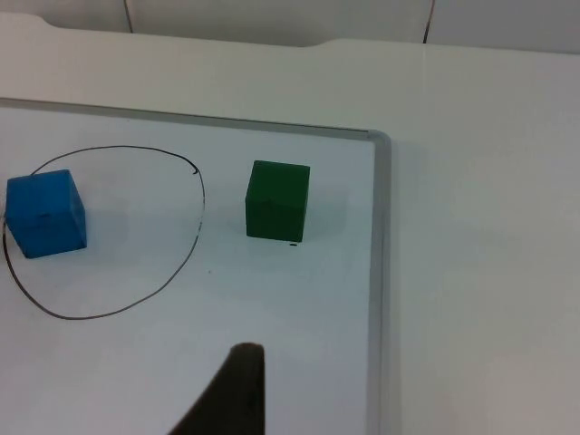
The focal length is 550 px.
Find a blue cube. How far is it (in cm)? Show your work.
Position in the image: (45, 213)
Edge pixels: (36, 174), (52, 254)
Size in pixels = √((52 − 36)² + (254 − 174)²) = 82 px
Physical size ≈ 6.7 cm
Distance = focal length × physical size / size in pixels = 550 × 6.7 / 82 = 44.9 cm
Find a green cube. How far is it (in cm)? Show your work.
Position in the image: (278, 200)
Edge pixels: (272, 238), (280, 163)
Size in pixels = √((280 − 272)² + (238 − 163)²) = 75 px
Physical size ≈ 6.6 cm
Distance = focal length × physical size / size in pixels = 550 × 6.6 / 75 = 48.4 cm
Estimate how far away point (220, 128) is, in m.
0.584
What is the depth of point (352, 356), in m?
0.408
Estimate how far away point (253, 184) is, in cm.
45.7
